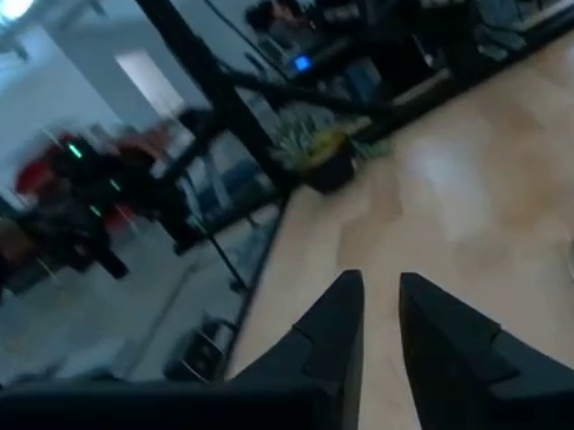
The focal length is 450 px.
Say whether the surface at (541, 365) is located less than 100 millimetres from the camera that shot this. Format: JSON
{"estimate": true}
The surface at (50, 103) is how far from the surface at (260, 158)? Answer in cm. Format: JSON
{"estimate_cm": 374.7}
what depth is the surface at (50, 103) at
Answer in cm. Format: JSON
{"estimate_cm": 391.3}
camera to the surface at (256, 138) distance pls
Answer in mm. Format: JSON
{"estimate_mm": 779}
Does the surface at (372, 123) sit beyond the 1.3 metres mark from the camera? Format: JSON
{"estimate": false}
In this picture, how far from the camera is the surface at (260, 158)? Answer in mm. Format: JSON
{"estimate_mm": 782}
